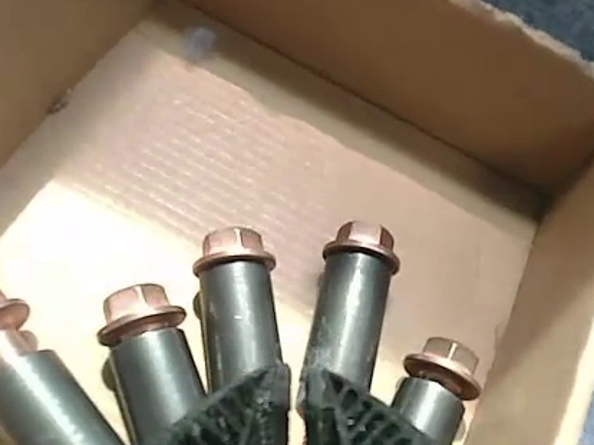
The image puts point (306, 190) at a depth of 0.191 m.
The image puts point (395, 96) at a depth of 0.203 m.
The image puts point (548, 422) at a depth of 0.122 m.
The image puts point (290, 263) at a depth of 0.179 m.
